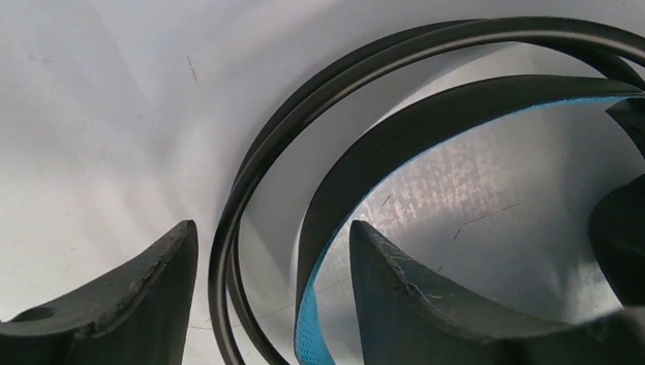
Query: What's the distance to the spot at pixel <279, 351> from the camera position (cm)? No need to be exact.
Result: roughly 21 cm
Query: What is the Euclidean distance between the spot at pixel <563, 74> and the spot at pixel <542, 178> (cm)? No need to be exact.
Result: roughly 4 cm
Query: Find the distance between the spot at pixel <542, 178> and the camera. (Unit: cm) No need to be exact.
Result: roughly 19 cm
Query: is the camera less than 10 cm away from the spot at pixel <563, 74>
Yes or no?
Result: no
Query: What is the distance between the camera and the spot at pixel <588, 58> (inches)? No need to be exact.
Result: roughly 6 in
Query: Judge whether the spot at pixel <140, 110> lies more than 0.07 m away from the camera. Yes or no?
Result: yes
